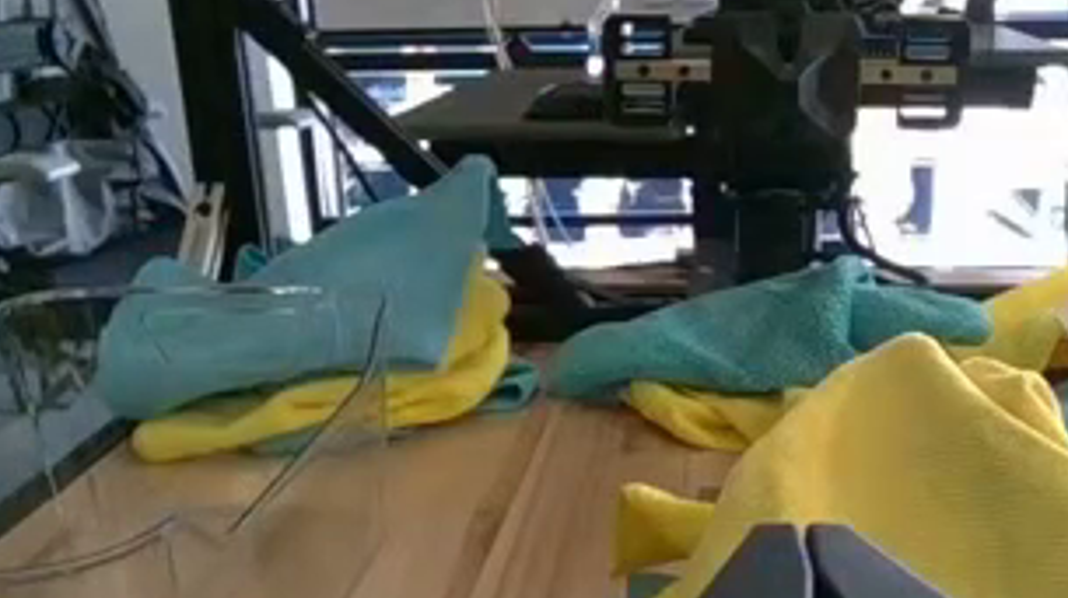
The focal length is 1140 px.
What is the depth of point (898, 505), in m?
0.346
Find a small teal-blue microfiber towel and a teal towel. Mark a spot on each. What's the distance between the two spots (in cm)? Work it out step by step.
Small teal-blue microfiber towel: pixel (183, 354), depth: about 59.7 cm
Teal towel: pixel (751, 340), depth: about 63.8 cm
Gap in the image plane: about 30.0 cm
Depth gap = 63.8 - 59.7 = 4.1 cm
Total distance = sqrt(gap in the image plane^2 + depth gap^2) = sqrt(30.0^2 + 4.1^2) = 30.3 cm
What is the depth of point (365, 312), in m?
0.604
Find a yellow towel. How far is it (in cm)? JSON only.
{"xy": [922, 452], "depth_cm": 34.6}
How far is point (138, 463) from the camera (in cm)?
58.7
